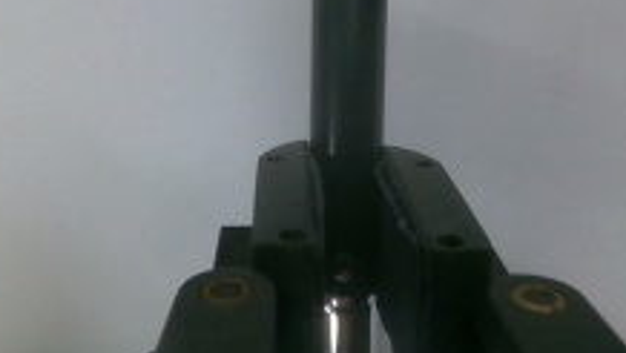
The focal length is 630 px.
Taking depth into account, point column 127, row 67 and point column 110, row 185 are 3.1cm apart.
Of point column 621, row 262 and point column 38, row 199, the more distant from the viewpoint is point column 38, row 199.
When point column 127, row 67 and point column 397, row 253 are compared by distance to the camera, the closer is point column 397, row 253.
Point column 552, row 144 appears at a camera distance of 14.5cm.
The segment joining point column 552, row 144 and point column 78, row 268 has a length of 12.1cm.
The distance between the lens and point column 110, row 185 is 16.1cm.
The Euclidean distance from point column 621, row 262 to point column 38, row 199 measures 14.4cm.
Along the camera's viewing axis, point column 78, row 268 is 16.1cm out.
